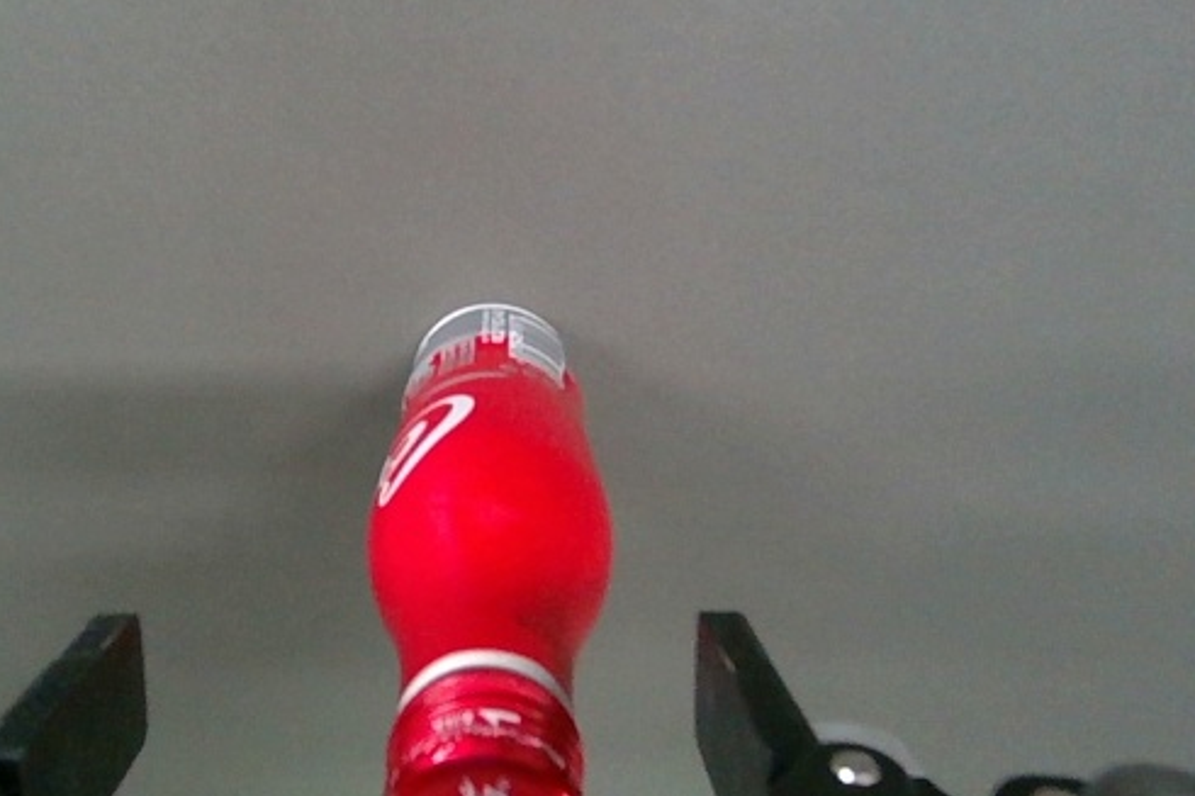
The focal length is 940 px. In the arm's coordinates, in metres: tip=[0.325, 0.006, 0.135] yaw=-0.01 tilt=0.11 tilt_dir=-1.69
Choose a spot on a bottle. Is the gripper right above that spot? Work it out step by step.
Bottle: pixel (487, 604)
Spot straight below the gripper: (413, 605)
Gap right in the picture: about 0.013 m
Gap up in the picture: about 0.000 m
Picture right, in the arm's axes = (cos(yaw), sin(yaw)) = (cos(-0.01), sin(-0.01)) = (1.000, -0.010)
Picture up, in the arm's axes = (-sin(yaw), cos(yaw)) = (0.010, 1.000)
Move = gap right * picture right + gap up * picture up = 0.013 * (1.000, -0.010) + 0.000 * (0.010, 1.000) = (0.013, 0.000) m
Target = tip + move = (0.325, 0.006) + (0.013, 0.000) = (0.338, 0.006) m
Length of the move = sqrt(0.013^2 + 0.000^2) = 0.013 m
Lined up (within 0.02 m)? 0.013 < 0.02, so yes
